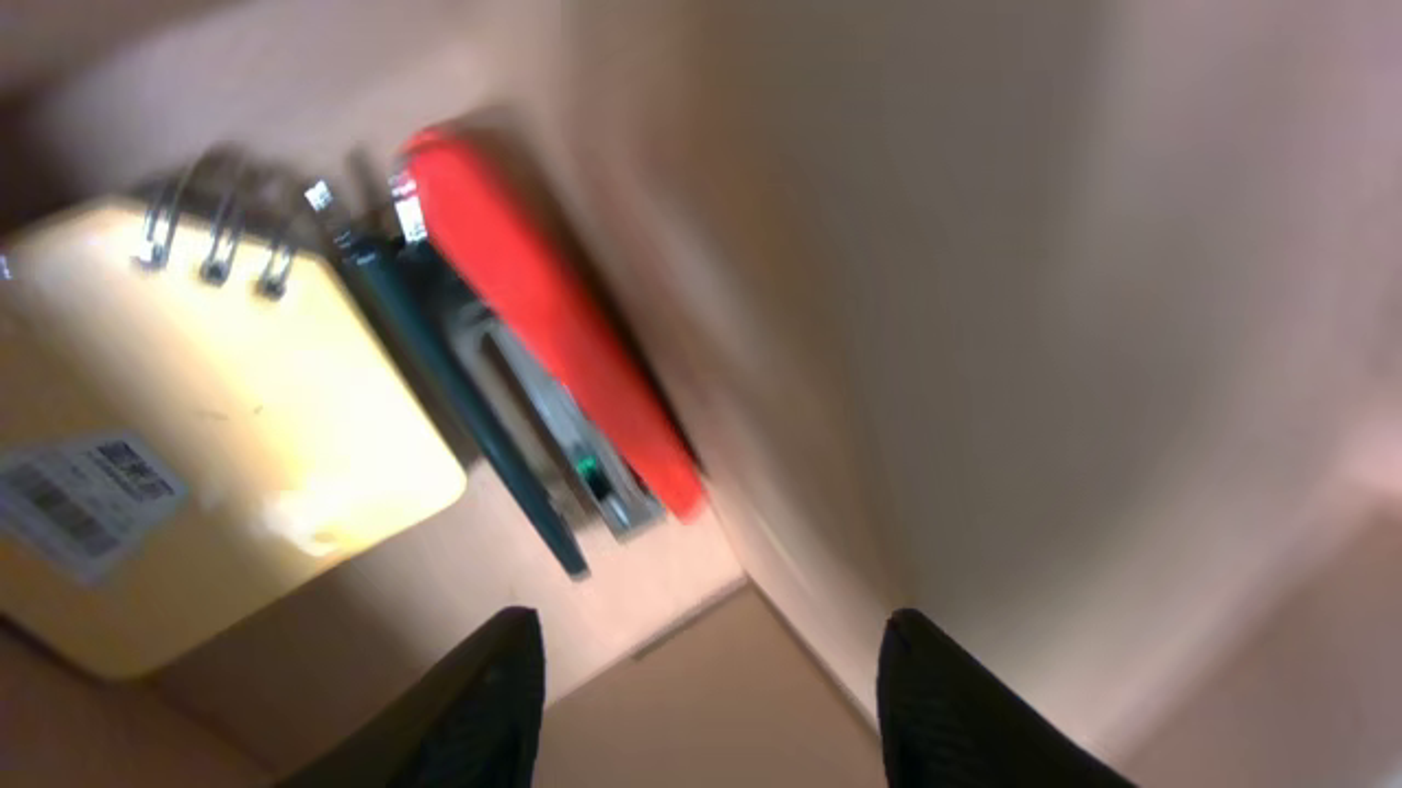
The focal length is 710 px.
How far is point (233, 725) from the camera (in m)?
0.169
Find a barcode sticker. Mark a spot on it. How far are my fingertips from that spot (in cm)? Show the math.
Where the fingertips would meet: at (699, 647), depth ≈ 9.5 cm
Barcode sticker: at (90, 489), depth ≈ 12.7 cm
Ahead = object depth - fingertip depth = 12.7 - 9.5 = 3.2 cm
Right of the fingertips ≈ -11.0 cm
Down from the fingertips ≈ -1.7 cm
Distance = √(ahead² + right² + down²) = √(3.2² + (-11.0)² + (-1.7)²) = 11.6 cm
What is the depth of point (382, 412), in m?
0.143
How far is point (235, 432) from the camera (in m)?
0.133
